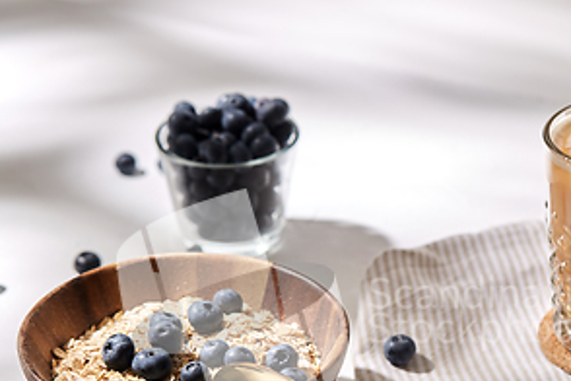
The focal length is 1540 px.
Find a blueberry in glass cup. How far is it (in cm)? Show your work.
Position in the image: (230, 172)
Edges: (228, 94), (232, 253)
Apparent span = √((232 - 228)² + (253 - 94)²) = 159 px
True span ≈ 7.8 cm
Distance from the camera = focal length × true span / apparent span = 1540 × 7.8 / 159 = 75.5 cm
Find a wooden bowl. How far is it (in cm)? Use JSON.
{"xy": [173, 284], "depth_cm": 66.9}
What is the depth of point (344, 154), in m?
0.895
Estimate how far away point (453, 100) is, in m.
0.965
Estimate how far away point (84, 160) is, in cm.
88.9
